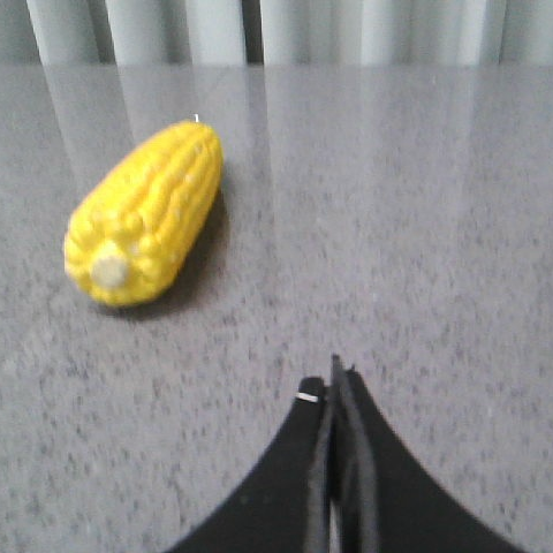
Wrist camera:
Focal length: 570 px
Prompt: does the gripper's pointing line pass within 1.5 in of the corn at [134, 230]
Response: No

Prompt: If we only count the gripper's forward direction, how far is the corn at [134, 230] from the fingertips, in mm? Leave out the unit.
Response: 121

